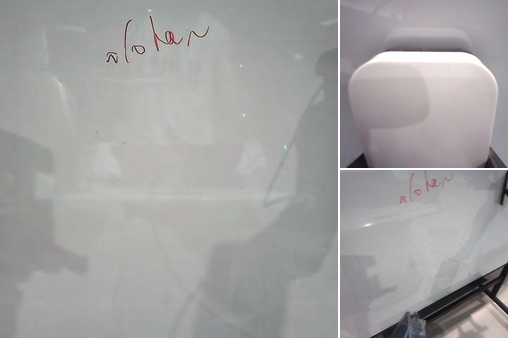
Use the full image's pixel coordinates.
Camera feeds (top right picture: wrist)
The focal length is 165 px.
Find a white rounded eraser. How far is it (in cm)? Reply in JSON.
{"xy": [425, 112], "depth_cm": 6.9}
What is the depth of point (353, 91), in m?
0.064
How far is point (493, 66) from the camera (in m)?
0.098
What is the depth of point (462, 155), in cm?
8.1
